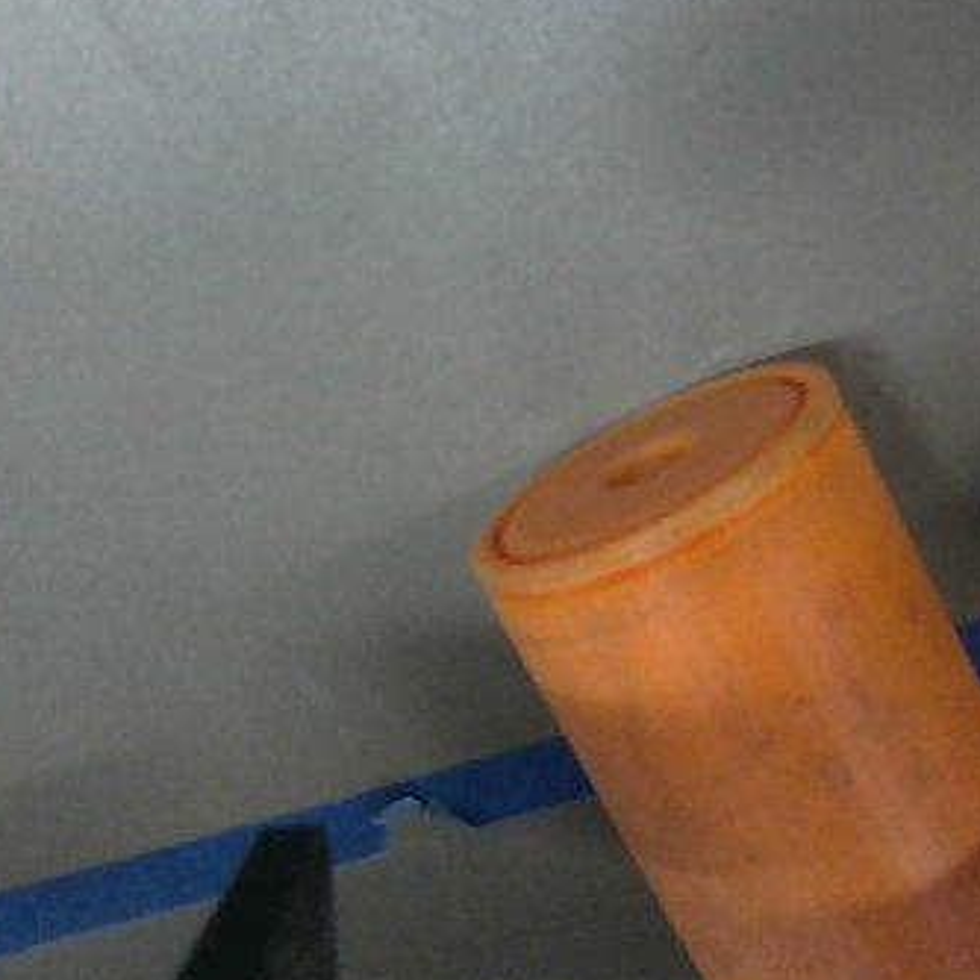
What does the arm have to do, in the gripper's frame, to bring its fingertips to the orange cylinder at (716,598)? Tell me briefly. Head 0.4 centimetres left, 3.6 centimetres up and 2.0 centimetres back.
